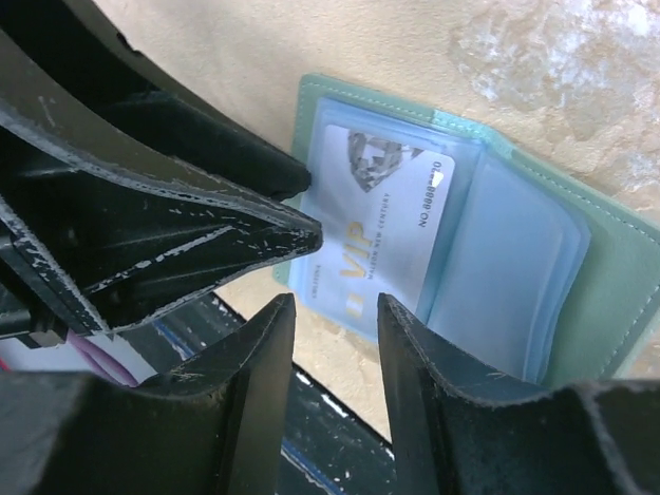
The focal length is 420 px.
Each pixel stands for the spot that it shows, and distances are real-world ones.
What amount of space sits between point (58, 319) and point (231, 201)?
0.065 metres

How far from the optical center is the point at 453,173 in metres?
0.148

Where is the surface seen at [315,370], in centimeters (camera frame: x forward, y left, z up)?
(23.6, 0.8, -7.0)

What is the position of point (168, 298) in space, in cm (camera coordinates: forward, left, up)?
(14.4, 5.6, -1.8)

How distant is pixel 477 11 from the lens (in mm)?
133

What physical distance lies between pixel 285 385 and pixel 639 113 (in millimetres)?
132

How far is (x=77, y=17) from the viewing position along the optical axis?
0.116 m

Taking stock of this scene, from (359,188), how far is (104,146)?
95 millimetres

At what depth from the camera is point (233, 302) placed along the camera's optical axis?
25.7 centimetres

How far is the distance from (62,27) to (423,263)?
13.8cm

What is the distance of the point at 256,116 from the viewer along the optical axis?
199 mm

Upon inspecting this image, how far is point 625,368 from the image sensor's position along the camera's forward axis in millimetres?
143

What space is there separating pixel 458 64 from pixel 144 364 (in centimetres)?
32.0

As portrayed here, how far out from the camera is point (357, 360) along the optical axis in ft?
0.706

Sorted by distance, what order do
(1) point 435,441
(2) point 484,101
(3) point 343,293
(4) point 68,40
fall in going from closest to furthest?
(1) point 435,441, (4) point 68,40, (2) point 484,101, (3) point 343,293

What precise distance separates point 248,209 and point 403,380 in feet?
0.236

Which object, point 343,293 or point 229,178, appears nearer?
point 229,178

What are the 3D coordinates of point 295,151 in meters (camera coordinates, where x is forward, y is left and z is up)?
(0.191, 0.016, 0.044)

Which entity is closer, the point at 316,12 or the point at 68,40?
the point at 68,40

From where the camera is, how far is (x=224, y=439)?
64 millimetres

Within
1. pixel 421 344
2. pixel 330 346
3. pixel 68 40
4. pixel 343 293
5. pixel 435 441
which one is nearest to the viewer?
pixel 435 441

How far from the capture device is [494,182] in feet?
0.474
